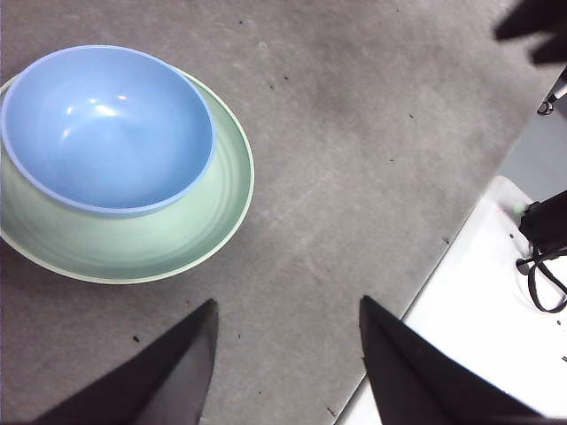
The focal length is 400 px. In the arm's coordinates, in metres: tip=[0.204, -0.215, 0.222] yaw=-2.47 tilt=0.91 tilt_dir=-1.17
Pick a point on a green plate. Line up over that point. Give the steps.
Green plate: at (75, 243)
Going straight down, the gripper lands at: (201, 384)
Offset right in the picture ~ -0.098 m
Offset up in the picture ~ 0.083 m
Picture right, in the arm's axes = (cos(yaw), sin(yaw)) = (cos(-2.47), sin(-2.47)) = (-0.783, -0.622)
Picture up, in the arm's axes = (-sin(yaw), cos(yaw)) = (0.622, -0.783)
Move = offset right * picture right + offset up * picture up = -0.098 * (-0.783, -0.622) + 0.083 * (0.622, -0.783) = (0.128, -0.004) m
Goal = tip + move = (0.204, -0.215) + (0.128, -0.004) = (0.332, -0.219) m
Distance to move = sqrt(0.128**2 + (-0.004)**2) = 0.128 m
Lined up before the move (within 0.02 m)? 0.128 >= 0.02, so no
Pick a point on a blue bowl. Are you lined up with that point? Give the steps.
Blue bowl: at (107, 128)
Going straight down, the gripper lands at: (201, 384)
Offset right in the picture ~ -0.097 m
Offset up in the picture ~ 0.178 m
Picture right, in the arm's axes = (cos(yaw), sin(yaw)) = (cos(-2.47), sin(-2.47)) = (-0.783, -0.622)
Picture up, in the arm's axes = (-sin(yaw), cos(yaw)) = (0.622, -0.783)
Move = offset right * picture right + offset up * picture up = -0.097 * (-0.783, -0.622) + 0.178 * (0.622, -0.783) = (0.187, -0.079) m
Goal = tip + move = (0.204, -0.215) + (0.187, -0.079) = (0.391, -0.294) m
Distance to move = sqrt(0.187**2 + (-0.079)**2) = 0.203 m
Lined up (within 0.02 m)? 0.203 >= 0.02, so no
